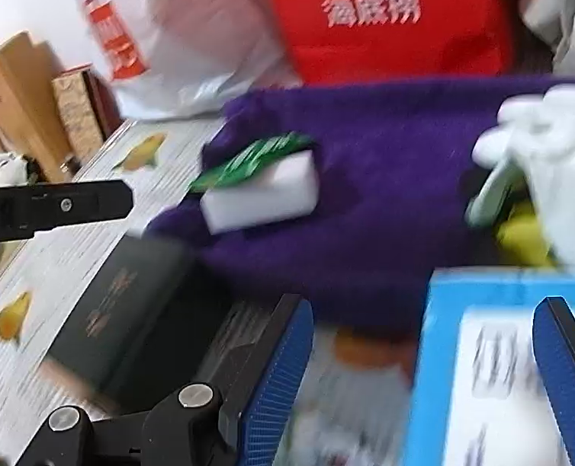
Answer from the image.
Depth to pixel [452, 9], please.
0.343 m
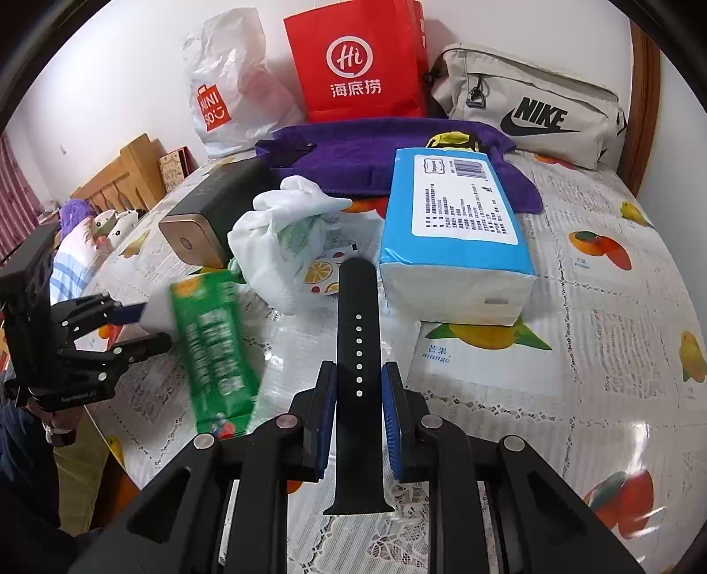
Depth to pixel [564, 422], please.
0.117 m
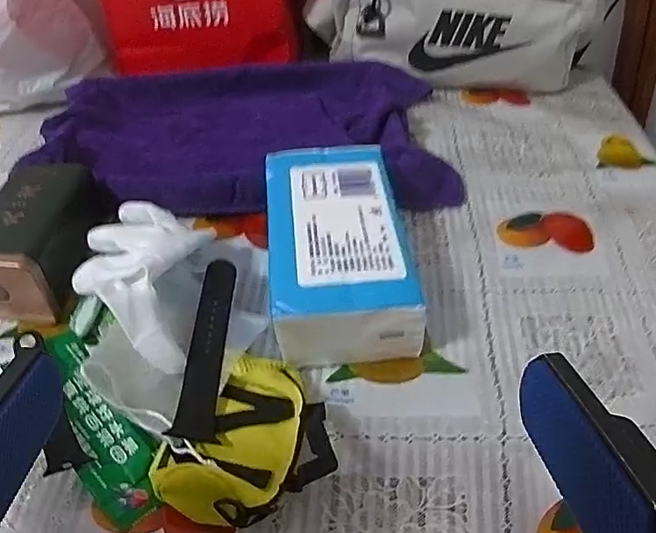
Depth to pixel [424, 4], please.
0.528 m
